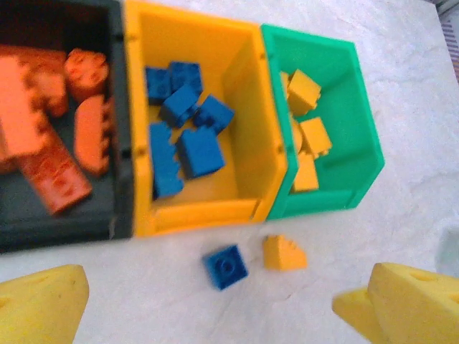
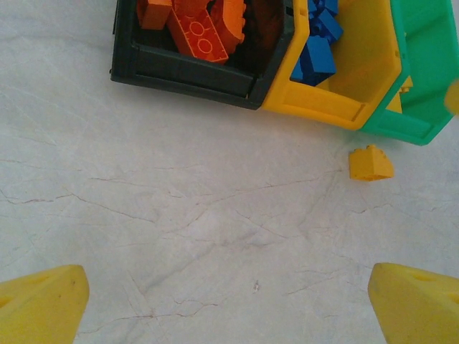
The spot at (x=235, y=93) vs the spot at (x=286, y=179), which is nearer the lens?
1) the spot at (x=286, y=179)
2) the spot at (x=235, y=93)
2
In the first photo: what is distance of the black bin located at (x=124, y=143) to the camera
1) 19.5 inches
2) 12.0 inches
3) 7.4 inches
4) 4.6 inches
3
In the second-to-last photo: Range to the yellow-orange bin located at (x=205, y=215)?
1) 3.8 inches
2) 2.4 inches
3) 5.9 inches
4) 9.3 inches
4
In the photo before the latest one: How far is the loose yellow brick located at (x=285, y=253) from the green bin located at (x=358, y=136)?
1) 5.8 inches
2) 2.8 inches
1
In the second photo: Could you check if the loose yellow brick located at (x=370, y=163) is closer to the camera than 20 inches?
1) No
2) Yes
2
